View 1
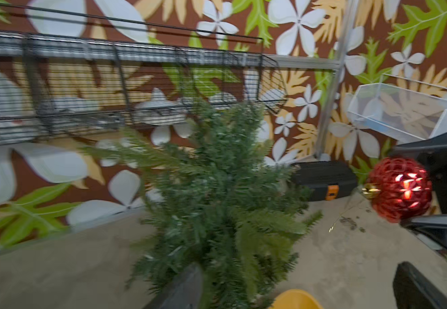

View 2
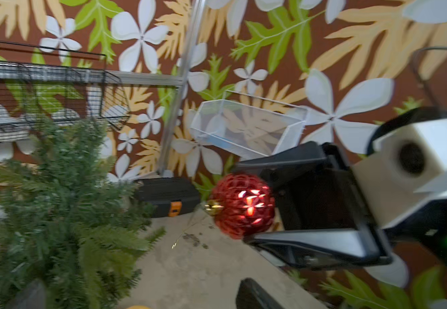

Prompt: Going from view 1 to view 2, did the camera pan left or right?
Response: right

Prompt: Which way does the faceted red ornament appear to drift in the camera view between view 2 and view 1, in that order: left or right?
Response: right

